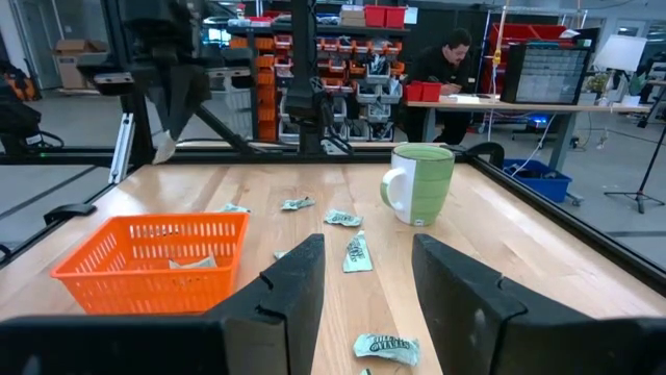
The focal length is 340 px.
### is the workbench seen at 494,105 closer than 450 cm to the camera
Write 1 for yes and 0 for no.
1

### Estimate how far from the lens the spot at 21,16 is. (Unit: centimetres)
431 cm.

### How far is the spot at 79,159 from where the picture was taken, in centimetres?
71 cm.

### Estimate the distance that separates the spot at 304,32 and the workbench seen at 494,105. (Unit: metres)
2.00 m.

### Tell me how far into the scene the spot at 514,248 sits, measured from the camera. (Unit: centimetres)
44 cm.

